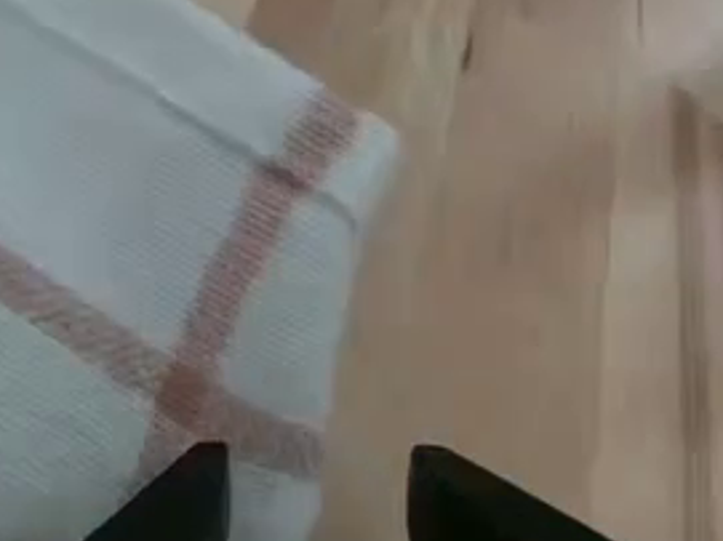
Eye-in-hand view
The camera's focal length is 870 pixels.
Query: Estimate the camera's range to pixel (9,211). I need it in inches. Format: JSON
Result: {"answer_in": 4.4}
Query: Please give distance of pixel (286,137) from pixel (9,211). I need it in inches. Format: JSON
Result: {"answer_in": 2.0}
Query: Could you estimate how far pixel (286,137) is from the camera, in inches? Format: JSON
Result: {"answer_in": 5.8}
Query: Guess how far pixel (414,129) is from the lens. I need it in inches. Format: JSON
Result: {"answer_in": 6.8}
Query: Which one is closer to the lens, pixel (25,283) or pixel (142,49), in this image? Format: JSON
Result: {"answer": "pixel (25,283)"}
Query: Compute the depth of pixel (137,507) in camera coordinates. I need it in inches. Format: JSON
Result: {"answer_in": 3.3}
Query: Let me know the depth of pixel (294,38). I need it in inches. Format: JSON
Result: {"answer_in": 6.3}
